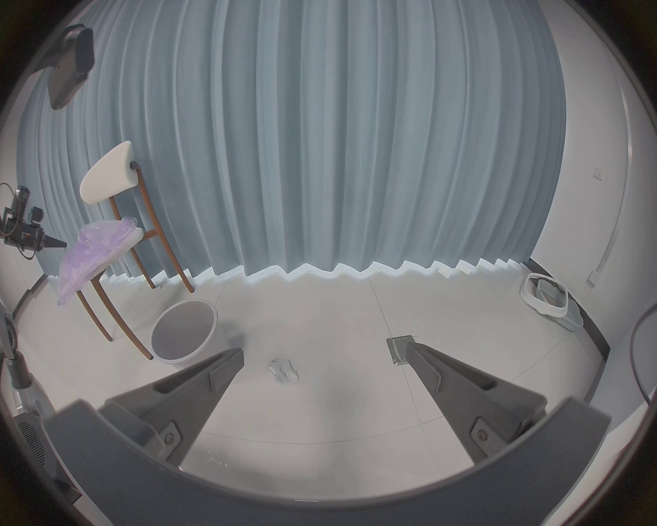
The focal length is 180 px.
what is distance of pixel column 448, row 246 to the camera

899 millimeters

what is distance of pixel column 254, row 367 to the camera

539 millimeters

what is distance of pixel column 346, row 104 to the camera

532 millimeters

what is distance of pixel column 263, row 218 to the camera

831 millimeters

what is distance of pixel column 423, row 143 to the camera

602 millimeters

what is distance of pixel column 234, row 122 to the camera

527 millimeters

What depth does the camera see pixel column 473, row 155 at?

594 millimeters

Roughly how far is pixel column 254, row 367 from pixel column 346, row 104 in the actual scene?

1025 millimeters

